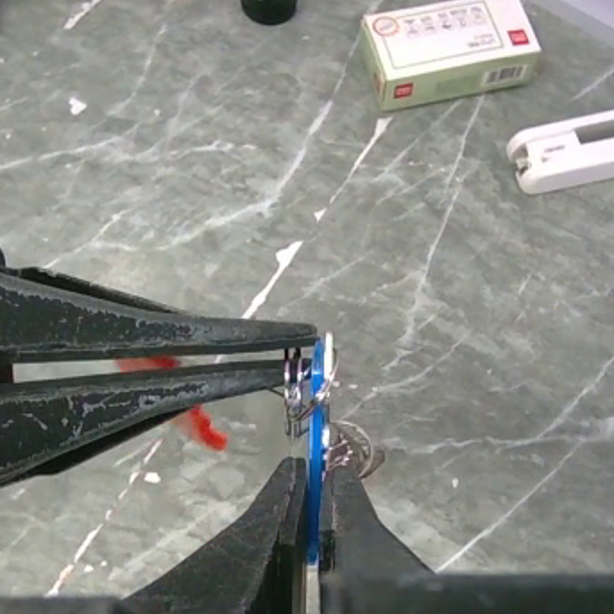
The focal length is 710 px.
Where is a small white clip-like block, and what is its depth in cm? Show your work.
Pixel: (586, 145)
Edges: (578, 117), (592, 181)
Apparent size = √((592 - 578)² + (181 - 117)²) = 66 px
Actual size ≈ 4.4 cm
Depth = focal length · actual size / apparent size = 710 · 4.4 / 66 = 47.3 cm
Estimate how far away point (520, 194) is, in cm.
48.3
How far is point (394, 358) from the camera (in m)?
0.441
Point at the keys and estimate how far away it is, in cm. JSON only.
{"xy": [321, 398], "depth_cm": 14.7}
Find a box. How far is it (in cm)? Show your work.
Pixel: (451, 47)
Edges: (368, 65), (535, 32)
Apparent size = √((535 - 368)² + (65 - 32)²) = 170 px
Actual size ≈ 11.6 cm
Depth = focal length · actual size / apparent size = 710 · 11.6 / 170 = 48.4 cm
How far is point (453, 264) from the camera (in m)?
0.463
